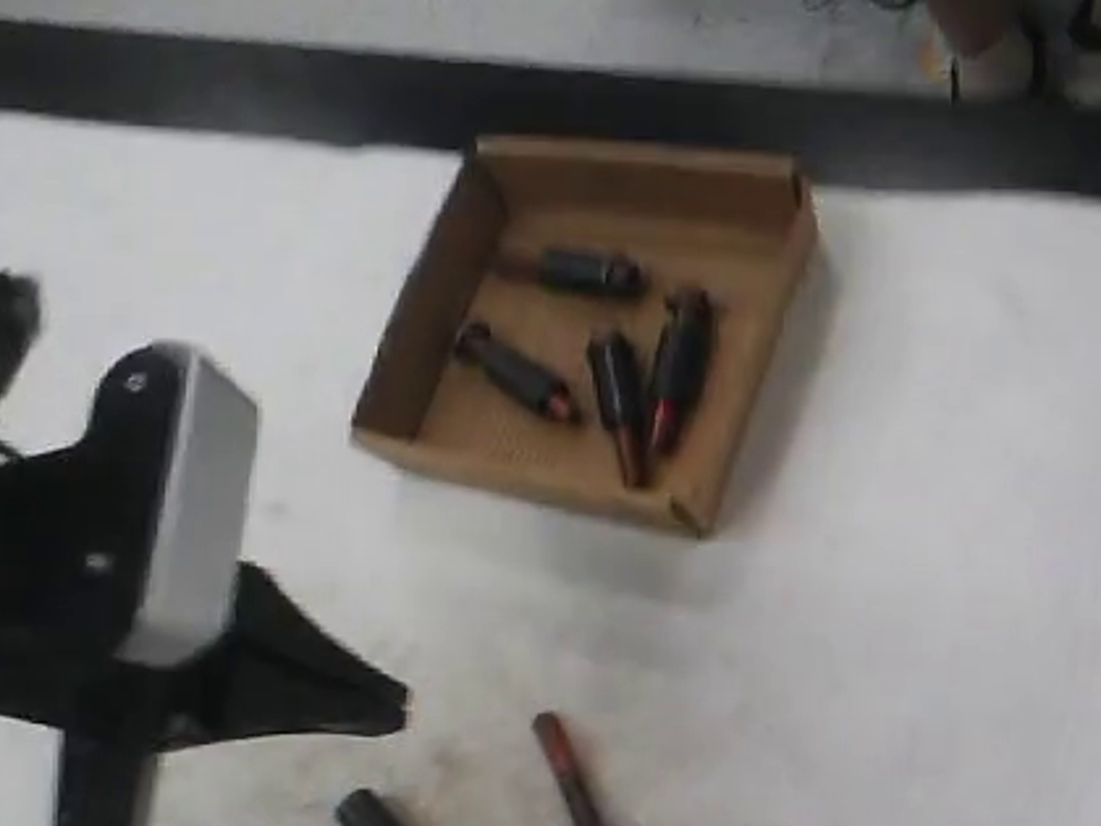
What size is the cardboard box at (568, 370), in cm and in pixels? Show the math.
True span ≈ 15.9 cm
Edge pixels: (524, 496), (648, 148)
Span in the image = √((648 − 524)² + (496 − 148)²) = 369 px
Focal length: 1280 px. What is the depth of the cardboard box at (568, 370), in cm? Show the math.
Depth = focal length × true span ÷ span in the image = 1280 × 15.9 ÷ 369 = 55.2 cm
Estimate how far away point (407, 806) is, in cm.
50.4
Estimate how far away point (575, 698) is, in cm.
49.3
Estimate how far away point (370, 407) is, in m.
0.538
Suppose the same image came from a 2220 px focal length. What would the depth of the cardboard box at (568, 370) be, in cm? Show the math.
Depth = focal length × true span ÷ span in the image = 2220 × 15.9 ÷ 369 = 95.7 cm
